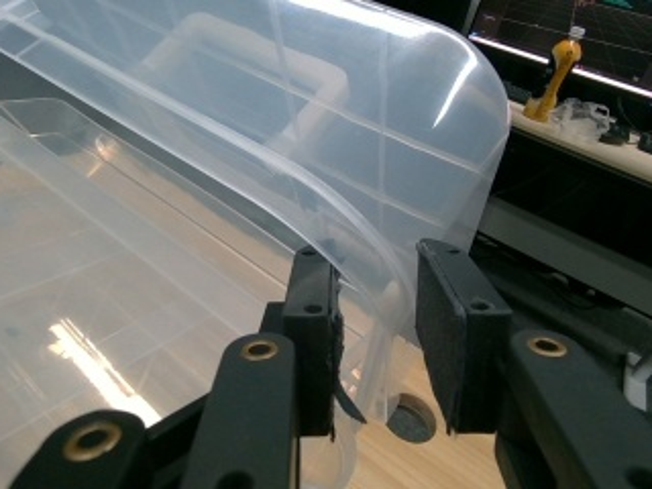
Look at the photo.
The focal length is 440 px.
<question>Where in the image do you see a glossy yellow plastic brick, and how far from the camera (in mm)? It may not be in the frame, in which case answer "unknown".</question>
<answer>unknown</answer>
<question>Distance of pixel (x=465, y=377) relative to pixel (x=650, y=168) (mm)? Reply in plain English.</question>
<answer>Just about 1165 millimeters.</answer>
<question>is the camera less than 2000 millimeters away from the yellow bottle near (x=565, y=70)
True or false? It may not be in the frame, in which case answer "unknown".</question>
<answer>True</answer>
